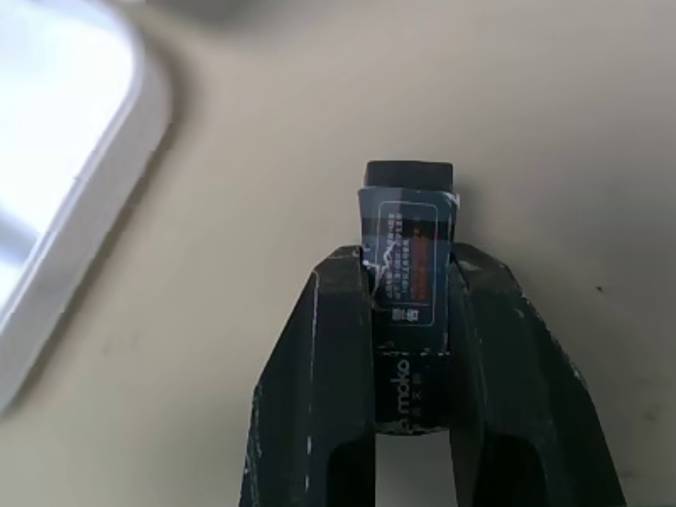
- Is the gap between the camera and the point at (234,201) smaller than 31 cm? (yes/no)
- Yes
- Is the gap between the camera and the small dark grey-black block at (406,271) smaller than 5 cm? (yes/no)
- No
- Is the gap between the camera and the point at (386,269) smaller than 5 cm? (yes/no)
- No
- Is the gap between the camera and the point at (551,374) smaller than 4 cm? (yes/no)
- No
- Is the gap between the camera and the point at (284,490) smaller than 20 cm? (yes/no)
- Yes
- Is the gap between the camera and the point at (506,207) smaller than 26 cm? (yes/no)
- Yes
